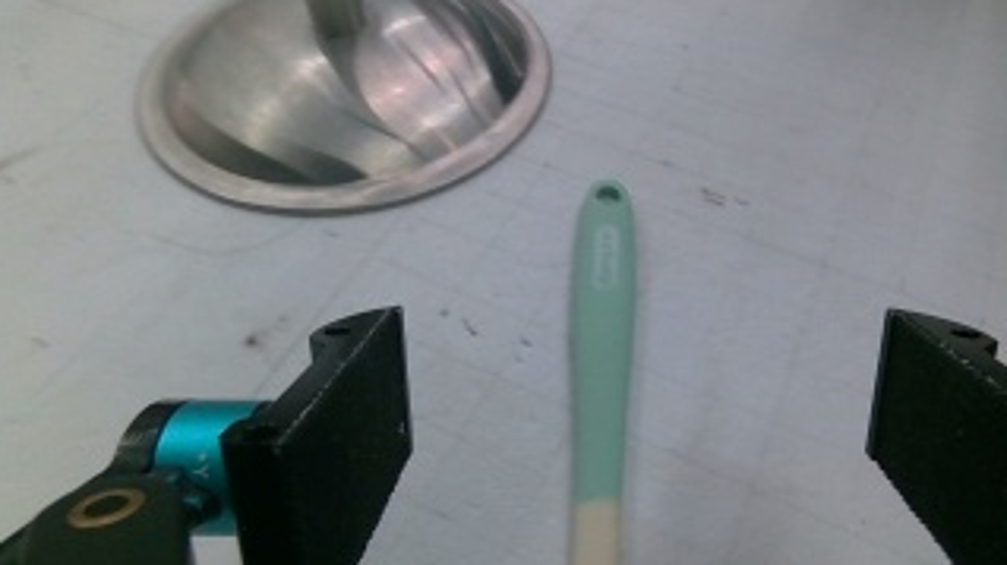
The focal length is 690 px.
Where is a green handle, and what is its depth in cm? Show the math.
Pixel: (604, 241)
Opposite edges: (572, 342), (632, 342)
Size in pixels = 632 - 572 = 60 px
Physical size ≈ 1.7 cm
Depth = focal length * physical size / size in pixels = 690 * 1.7 / 60 = 19.6 cm
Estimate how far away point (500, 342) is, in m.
0.191
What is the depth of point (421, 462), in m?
0.170
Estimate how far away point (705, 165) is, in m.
0.235
